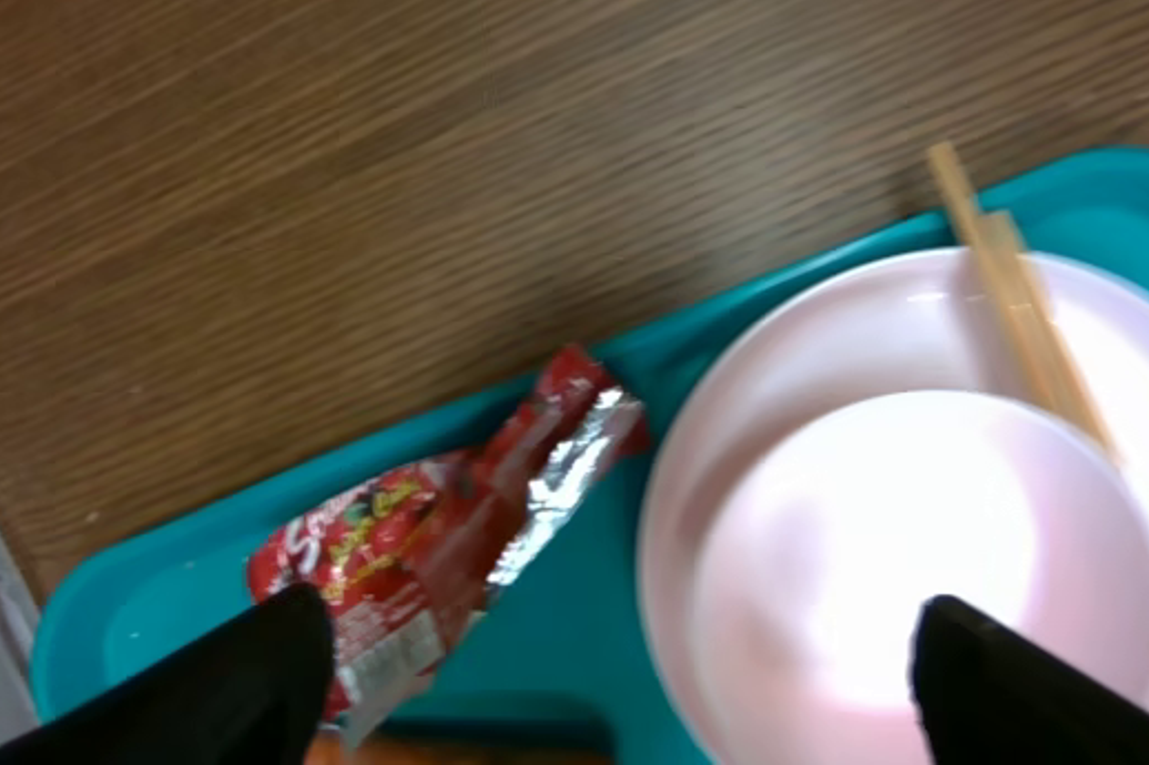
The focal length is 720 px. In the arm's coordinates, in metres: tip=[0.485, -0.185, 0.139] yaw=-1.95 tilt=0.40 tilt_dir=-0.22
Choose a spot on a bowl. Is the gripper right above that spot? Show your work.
Bowl: pixel (937, 491)
Where the gripper would land: (648, 454)
Error right in the picture ≈ 0.090 m
Error up in the picture ≈ -0.012 m
Picture right, in the arm's axes = (cos(yaw), sin(yaw)) = (cos(-1.95), sin(-1.95)) = (-0.370, -0.929)
Picture up, in the arm's axes = (-sin(yaw), cos(yaw)) = (0.929, -0.370)
Move = error right × picture right + error up × picture up = 0.090 × (-0.370, -0.929) + (-0.012) × (0.929, -0.370) = (-0.044, -0.079) m
Target = tip + move = (0.485, -0.185) + (-0.044, -0.079) = (0.441, -0.264) m
Distance to move = √((-0.044)² + (-0.079)²) = 0.090 m
Lined up (within 0.02 m)? 0.090 ≥ 0.02, so no
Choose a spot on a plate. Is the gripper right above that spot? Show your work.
Plate: pixel (886, 331)
Where the gripper would land: (648, 454)
Error right in the picture ≈ 0.070 m
Error up in the picture ≈ 0.038 m
Picture right, in the arm's axes = (cos(yaw), sin(yaw)) = (cos(-1.95), sin(-1.95)) = (-0.370, -0.929)
Picture up, in the arm's axes = (-sin(yaw), cos(yaw)) = (0.929, -0.370)
Move = error right × picture right + error up × picture up = 0.070 × (-0.370, -0.929) + 0.038 × (0.929, -0.370) = (0.009, -0.079) m
Target = tip + move = (0.485, -0.185) + (0.009, -0.079) = (0.494, -0.264) m
Distance to move = √(0.009² + (-0.079)²) = 0.080 m
Lined up (within 0.02 m)? 0.080 ≥ 0.02, so no
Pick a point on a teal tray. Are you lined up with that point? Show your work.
Teal tray: pixel (1134, 211)
Where the gripper would land: (648, 454)
Error right in the picture ≈ 0.145 m
Error up in the picture ≈ 0.075 m
Picture right, in the arm's axes = (cos(yaw), sin(yaw)) = (cos(-1.95), sin(-1.95)) = (-0.370, -0.929)
Picture up, in the arm's axes = (-sin(yaw), cos(yaw)) = (0.929, -0.370)
Move = error right × picture right + error up × picture up = 0.145 × (-0.370, -0.929) + 0.075 × (0.929, -0.370) = (0.016, -0.162) m
Target = tip + move = (0.485, -0.185) + (0.016, -0.162) = (0.501, -0.347) m
Distance to move = √(0.016² + (-0.162)²) = 0.163 m
Lined up (within 0.02 m)? 0.163 ≥ 0.02, so no
